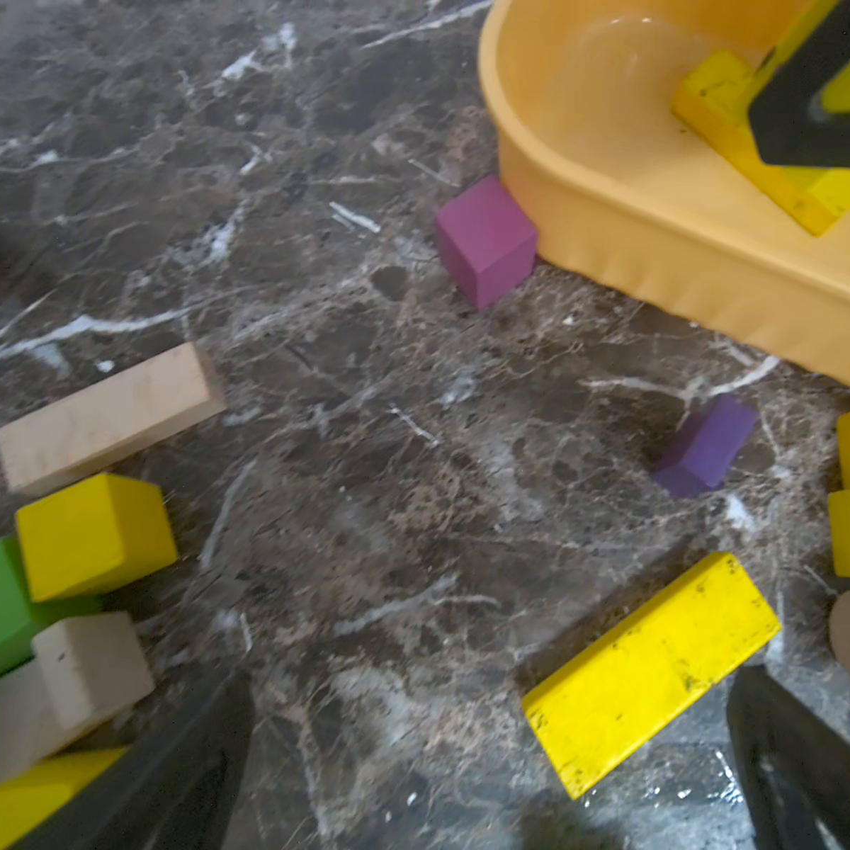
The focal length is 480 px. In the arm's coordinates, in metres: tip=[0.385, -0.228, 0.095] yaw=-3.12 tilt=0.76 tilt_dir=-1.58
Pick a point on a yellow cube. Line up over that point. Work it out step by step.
Yellow cube: at (95, 535)
Spot straight below the gripper: (484, 638)
Error right in the picture ~ -0.125 m
Error up in the picture ~ 0.033 m
Picture right, in the arm's axes = (cos(yaw), sin(yaw)) = (cos(-3.12), sin(-3.12)) = (-1.000, -0.022)
Picture up, in the arm's axes = (-sin(yaw), cos(yaw)) = (0.022, -1.000)
Move = error right * picture right + error up * picture up = -0.125 * (-1.000, -0.022) + 0.033 * (0.022, -1.000) = (0.126, -0.030) m
Goal = tip + move = (0.385, -0.228) + (0.126, -0.030) = (0.511, -0.258) m
Length of the move = sqrt(0.126**2 + (-0.030)**2) = 0.130 m
Lined up to begin with (within 0.02 m)? 0.130 >= 0.02, so no
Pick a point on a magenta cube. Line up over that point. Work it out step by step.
Magenta cube: at (487, 234)
Spot straight below the gripper: (484, 638)
Error right in the picture ~ 0.002 m
Error up in the picture ~ 0.137 m
Picture right, in the arm's axes = (cos(yaw), sin(yaw)) = (cos(-3.12), sin(-3.12)) = (-1.000, -0.022)
Picture up, in the arm's axes = (-sin(yaw), cos(yaw)) = (0.022, -1.000)
Move = error right * picture right + error up * picture up = 0.002 * (-1.000, -0.022) + 0.137 * (0.022, -1.000) = (0.001, -0.137) m
Goal = tip + move = (0.385, -0.228) + (0.001, -0.137) = (0.386, -0.365) m
Length of the move = sqrt(0.001**2 + (-0.137)**2) = 0.137 m
Lined up to begin with (within 0.02 m)? 0.137 >= 0.02, so no
